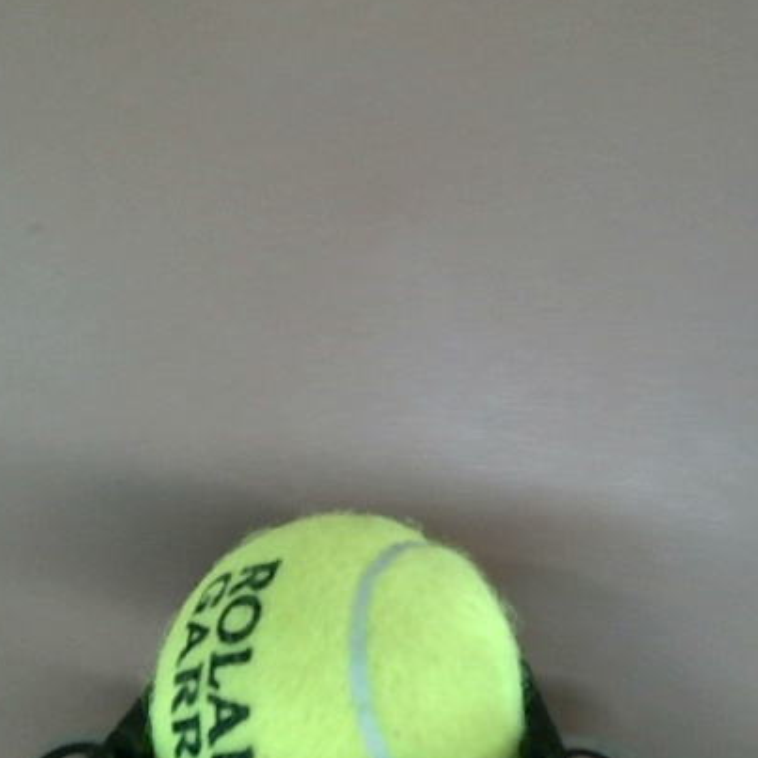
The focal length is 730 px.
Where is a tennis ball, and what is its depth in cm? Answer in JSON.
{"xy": [335, 698], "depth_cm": 11.1}
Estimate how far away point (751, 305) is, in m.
0.172
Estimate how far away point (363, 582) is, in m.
0.122
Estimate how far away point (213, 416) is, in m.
0.183
